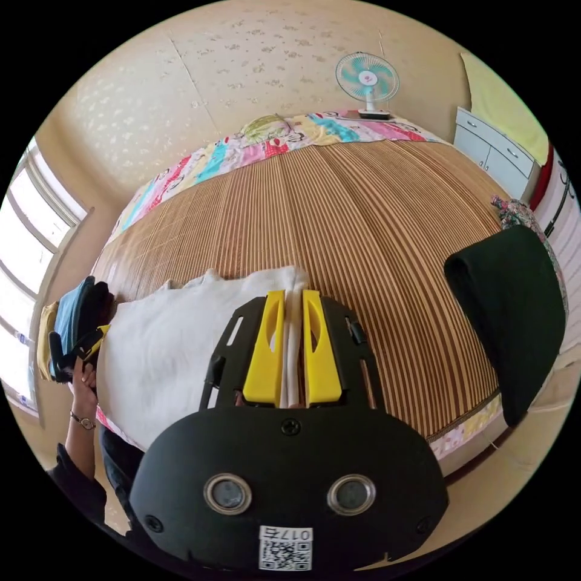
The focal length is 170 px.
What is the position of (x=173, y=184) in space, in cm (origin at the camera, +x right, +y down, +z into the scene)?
(-70.0, -66.9, 74.8)

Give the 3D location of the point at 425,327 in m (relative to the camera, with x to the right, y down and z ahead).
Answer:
(0.208, 0.048, 0.210)

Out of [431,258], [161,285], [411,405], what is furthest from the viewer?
[161,285]

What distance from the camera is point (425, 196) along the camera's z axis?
313 millimetres

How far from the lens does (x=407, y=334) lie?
21.3 centimetres

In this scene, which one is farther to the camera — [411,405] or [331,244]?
[331,244]

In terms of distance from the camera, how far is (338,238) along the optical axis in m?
0.312

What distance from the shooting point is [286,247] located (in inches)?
12.88

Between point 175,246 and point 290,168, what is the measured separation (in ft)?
1.469

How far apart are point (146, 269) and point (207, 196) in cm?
33.2

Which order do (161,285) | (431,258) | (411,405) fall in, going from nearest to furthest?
(411,405)
(431,258)
(161,285)

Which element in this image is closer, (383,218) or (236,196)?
(383,218)

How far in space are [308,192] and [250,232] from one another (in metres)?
0.189

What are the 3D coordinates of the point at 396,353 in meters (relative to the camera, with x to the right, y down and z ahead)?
(0.152, 0.081, 0.207)

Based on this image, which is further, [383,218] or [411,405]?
[383,218]

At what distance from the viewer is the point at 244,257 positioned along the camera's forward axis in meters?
0.343

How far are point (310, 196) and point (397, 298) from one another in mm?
315

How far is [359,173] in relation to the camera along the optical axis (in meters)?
0.394

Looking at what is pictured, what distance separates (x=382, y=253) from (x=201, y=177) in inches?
34.12

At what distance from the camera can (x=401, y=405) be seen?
0.175 meters

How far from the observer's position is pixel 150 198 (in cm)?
78.8

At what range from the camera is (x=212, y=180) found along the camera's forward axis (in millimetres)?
585

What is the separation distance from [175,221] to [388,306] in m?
0.697
